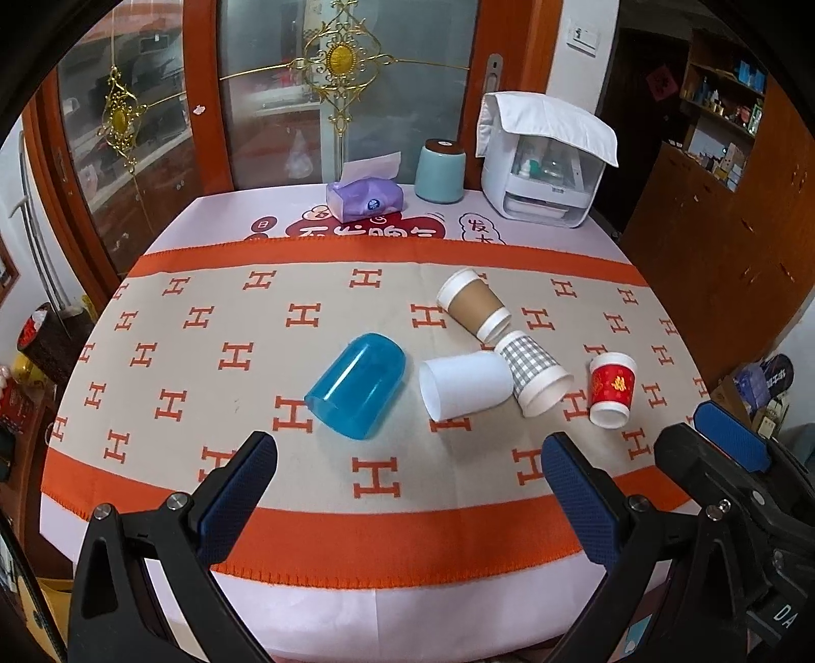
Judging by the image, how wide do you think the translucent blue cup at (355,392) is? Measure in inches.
approximately 2.8 in
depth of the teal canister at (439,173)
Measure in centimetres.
approximately 59.3 cm
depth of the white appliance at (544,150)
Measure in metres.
approximately 0.520 m
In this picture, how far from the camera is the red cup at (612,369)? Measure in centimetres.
approximately 32.5 cm
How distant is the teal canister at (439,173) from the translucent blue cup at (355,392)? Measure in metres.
approximately 0.522 m
